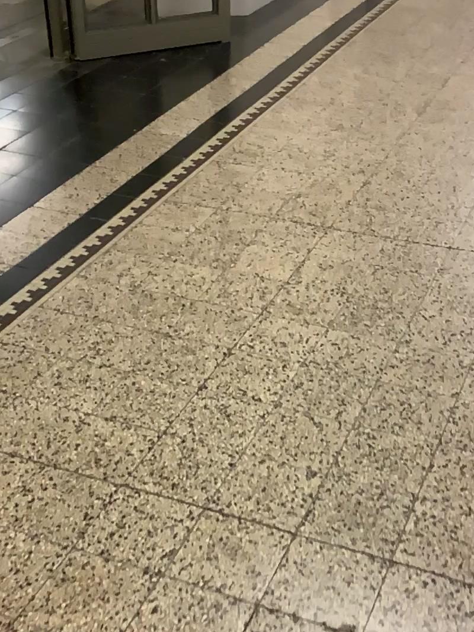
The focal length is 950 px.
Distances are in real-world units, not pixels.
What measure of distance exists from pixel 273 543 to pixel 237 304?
0.99m

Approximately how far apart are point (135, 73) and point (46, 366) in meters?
2.65

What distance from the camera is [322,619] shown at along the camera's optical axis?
66.9 inches

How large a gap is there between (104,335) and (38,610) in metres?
1.00

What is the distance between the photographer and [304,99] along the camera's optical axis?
14.2 feet

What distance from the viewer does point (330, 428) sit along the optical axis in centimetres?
221

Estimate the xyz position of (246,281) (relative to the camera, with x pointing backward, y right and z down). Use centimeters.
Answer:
(-285, 3, -10)

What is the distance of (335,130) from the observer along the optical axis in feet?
13.0

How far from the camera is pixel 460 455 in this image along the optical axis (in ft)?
6.92

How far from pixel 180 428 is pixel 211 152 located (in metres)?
1.79

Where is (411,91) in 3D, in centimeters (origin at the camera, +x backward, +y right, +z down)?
(-443, 80, -103)

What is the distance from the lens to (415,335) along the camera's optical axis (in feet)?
8.41

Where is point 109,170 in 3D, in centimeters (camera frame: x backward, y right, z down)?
(-361, -48, -54)

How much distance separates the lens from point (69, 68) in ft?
15.9

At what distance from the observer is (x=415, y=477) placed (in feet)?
6.71

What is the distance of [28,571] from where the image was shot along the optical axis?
5.98 ft
